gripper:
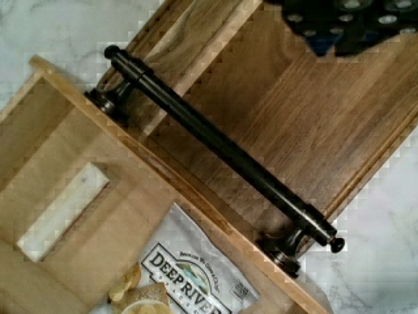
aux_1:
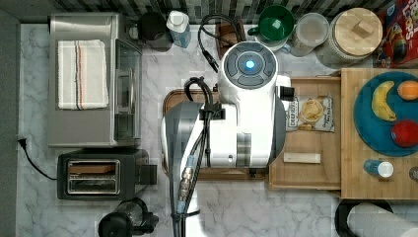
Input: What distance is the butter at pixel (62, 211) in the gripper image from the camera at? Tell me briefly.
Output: Roughly 42.4 cm.
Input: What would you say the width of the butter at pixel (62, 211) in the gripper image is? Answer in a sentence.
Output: I'd estimate 2.9 cm.
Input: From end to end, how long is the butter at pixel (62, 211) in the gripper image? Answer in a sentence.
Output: I'd put the butter at pixel (62, 211) in the gripper image at 11.8 cm.
